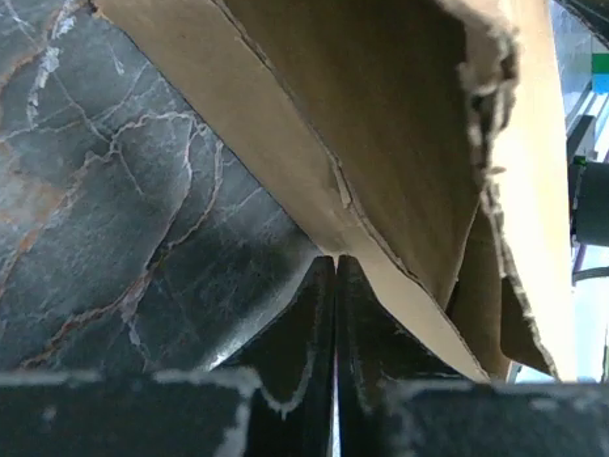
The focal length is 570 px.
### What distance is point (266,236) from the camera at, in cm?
14.0

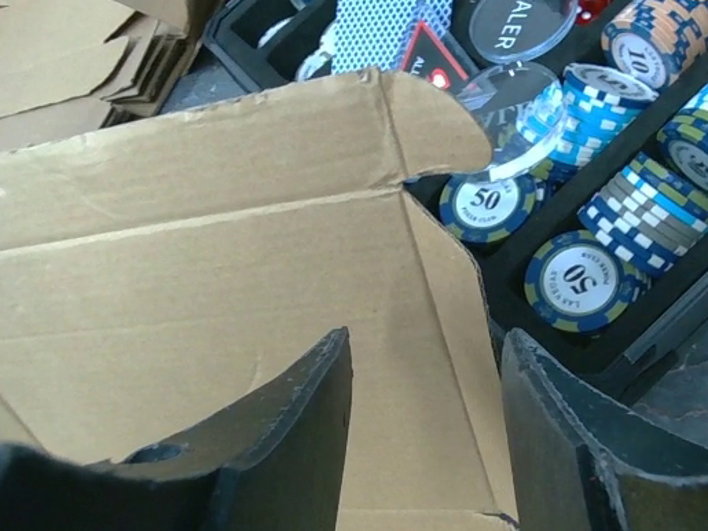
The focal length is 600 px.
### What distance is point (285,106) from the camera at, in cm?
14.4

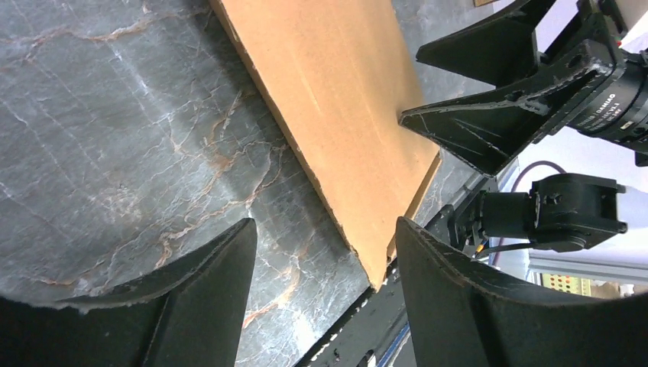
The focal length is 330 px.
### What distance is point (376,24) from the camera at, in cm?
23.1

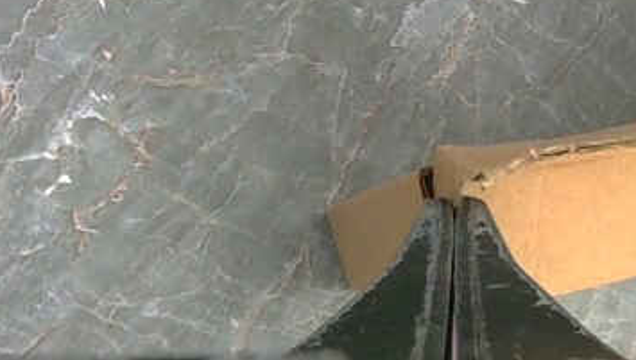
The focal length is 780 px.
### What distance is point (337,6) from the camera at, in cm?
30.3

